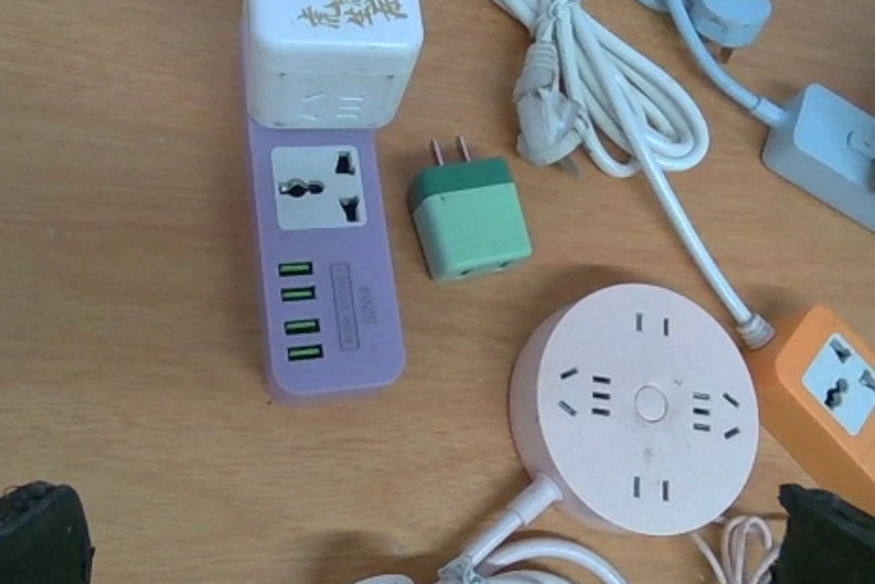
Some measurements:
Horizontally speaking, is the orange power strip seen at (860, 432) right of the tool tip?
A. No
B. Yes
B
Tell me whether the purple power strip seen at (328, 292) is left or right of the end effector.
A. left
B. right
A
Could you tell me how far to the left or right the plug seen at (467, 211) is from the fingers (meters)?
0.015 m right
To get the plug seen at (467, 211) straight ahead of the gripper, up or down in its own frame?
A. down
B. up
A
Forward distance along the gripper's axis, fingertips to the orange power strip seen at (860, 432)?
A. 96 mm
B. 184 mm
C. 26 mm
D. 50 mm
B
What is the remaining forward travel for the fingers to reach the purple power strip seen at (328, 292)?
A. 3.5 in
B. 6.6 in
B
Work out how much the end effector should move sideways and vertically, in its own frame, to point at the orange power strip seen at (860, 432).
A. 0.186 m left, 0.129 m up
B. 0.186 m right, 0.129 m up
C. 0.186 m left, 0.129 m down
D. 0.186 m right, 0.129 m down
D
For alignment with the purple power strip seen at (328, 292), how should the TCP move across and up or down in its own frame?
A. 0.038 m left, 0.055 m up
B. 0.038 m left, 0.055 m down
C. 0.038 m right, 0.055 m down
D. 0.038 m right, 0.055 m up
B
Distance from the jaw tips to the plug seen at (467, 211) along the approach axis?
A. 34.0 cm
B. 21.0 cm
B
